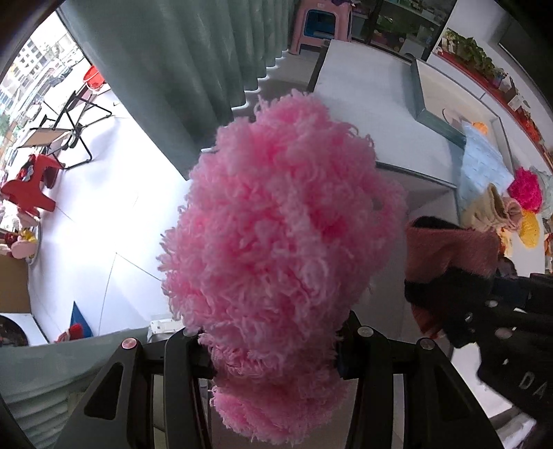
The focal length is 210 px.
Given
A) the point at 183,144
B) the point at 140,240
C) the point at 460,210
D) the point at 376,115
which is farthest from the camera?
the point at 140,240

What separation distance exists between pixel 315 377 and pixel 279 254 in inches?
1.99

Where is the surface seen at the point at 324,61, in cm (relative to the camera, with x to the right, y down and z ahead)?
(8.7, -33.5, 30.0)

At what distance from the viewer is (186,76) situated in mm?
452

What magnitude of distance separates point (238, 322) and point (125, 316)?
3.365 feet

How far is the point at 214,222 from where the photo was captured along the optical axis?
62 millimetres

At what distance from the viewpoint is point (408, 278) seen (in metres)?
0.11

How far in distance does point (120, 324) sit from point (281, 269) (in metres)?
1.08

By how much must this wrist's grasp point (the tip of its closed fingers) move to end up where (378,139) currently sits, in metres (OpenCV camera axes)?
(0.146, -0.175, 0.132)

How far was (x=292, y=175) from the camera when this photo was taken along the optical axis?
0.193 ft

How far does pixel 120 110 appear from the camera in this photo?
988 mm

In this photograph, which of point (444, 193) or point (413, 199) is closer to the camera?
point (444, 193)

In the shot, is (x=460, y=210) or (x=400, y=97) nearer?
(x=460, y=210)

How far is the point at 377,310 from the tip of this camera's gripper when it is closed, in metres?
0.15

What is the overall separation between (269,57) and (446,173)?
44.54 inches

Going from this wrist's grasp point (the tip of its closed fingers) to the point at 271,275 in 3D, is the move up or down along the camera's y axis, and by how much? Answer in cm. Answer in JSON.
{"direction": "up", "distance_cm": 2.3}

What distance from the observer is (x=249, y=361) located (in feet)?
0.21

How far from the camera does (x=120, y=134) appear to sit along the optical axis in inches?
36.94

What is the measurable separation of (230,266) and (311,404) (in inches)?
2.56

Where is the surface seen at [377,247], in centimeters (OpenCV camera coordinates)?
(3.3, 0.4, 6.6)

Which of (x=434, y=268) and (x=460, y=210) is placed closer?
(x=434, y=268)

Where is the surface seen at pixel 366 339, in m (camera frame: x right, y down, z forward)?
(0.034, 0.040, 0.070)

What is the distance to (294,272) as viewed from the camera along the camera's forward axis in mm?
61

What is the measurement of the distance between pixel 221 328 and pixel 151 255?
903 millimetres

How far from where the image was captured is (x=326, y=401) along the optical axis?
0.07 m

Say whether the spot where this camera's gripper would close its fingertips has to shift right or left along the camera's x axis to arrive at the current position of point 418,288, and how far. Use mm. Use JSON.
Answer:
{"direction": "right", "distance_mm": 83}

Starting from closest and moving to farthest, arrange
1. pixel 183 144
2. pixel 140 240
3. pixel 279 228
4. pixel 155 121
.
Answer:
pixel 279 228, pixel 155 121, pixel 183 144, pixel 140 240
